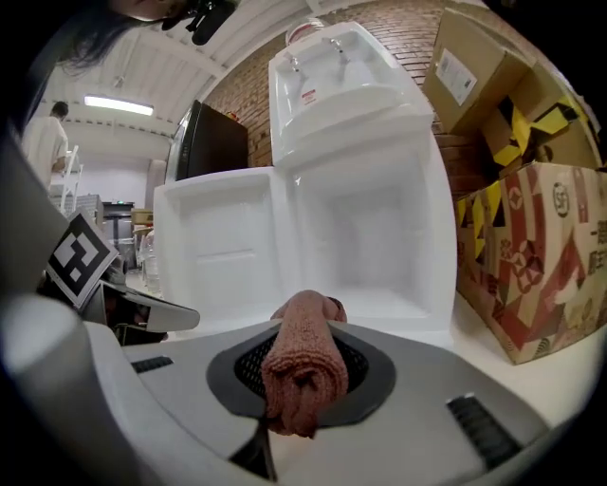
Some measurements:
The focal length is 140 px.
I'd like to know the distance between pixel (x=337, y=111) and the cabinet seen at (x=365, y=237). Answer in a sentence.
The Euclidean distance from pixel (x=337, y=111) to the cabinet seen at (x=365, y=237) measures 12.0 in.

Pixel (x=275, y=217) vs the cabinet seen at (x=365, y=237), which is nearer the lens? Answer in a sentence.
Looking at pixel (x=275, y=217) and the cabinet seen at (x=365, y=237), what sits nearer the lens is pixel (x=275, y=217).

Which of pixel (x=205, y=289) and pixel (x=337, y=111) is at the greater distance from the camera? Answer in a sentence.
Out of pixel (x=205, y=289) and pixel (x=337, y=111), the one further from the camera is pixel (x=205, y=289).

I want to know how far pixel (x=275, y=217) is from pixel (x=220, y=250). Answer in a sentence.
The vector from pixel (x=275, y=217) to pixel (x=220, y=250) has a length of 5.6 in.

